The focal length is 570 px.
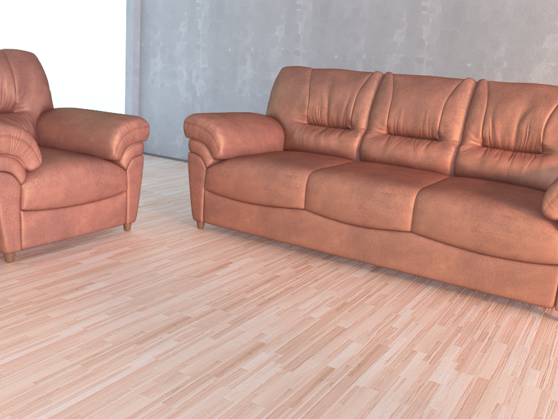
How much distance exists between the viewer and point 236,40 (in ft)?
16.3

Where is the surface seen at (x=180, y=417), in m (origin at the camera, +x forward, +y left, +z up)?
(1.52, 0.26, -0.55)

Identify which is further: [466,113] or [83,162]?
[466,113]

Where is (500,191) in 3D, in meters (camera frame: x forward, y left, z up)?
(2.61, -1.02, 0.08)

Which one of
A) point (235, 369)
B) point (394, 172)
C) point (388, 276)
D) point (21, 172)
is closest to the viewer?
point (235, 369)

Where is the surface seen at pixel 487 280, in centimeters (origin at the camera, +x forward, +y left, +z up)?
(243, -90, -30)

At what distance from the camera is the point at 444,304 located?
7.96 ft

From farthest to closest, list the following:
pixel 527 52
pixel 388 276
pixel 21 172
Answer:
pixel 527 52 → pixel 388 276 → pixel 21 172

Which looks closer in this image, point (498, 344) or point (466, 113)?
point (498, 344)

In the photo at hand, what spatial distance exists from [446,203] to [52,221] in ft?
5.89

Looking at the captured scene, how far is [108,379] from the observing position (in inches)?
66.1

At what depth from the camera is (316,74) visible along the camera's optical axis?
3.60m

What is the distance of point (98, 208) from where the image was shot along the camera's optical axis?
114 inches

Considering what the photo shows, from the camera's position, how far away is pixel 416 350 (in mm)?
1990

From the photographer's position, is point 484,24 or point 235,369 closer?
point 235,369

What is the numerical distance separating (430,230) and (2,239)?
6.13 feet

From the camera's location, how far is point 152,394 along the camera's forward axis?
5.31 feet

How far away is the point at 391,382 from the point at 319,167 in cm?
141

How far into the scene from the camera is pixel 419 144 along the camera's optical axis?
3.13 metres

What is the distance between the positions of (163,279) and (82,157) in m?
0.81

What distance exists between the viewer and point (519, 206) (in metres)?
2.37

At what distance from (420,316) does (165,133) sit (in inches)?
153

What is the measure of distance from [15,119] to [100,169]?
612 millimetres
